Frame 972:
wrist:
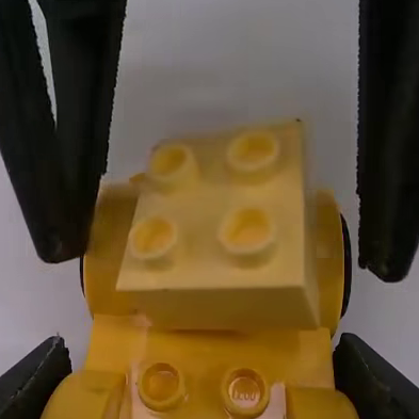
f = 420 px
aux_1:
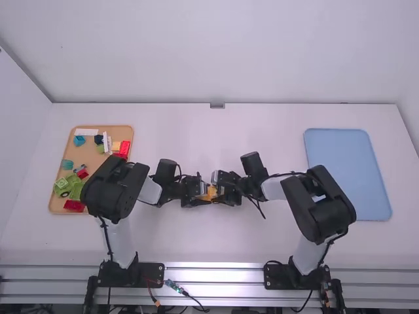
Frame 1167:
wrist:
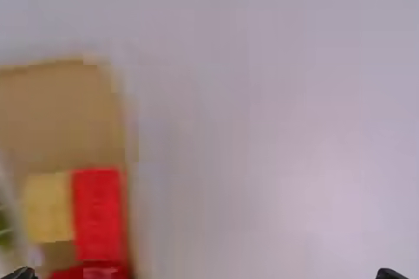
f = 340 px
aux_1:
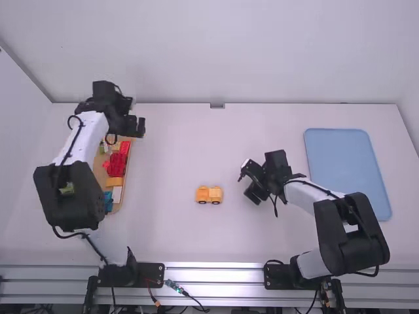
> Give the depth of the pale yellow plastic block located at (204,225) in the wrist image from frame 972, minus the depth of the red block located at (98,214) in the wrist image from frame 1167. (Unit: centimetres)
-15.7 centimeters
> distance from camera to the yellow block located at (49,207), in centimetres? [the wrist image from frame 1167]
22.9 centimeters
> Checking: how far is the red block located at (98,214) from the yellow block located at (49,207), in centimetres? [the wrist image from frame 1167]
3.3 centimeters
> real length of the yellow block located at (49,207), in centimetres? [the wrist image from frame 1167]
4.8 centimeters
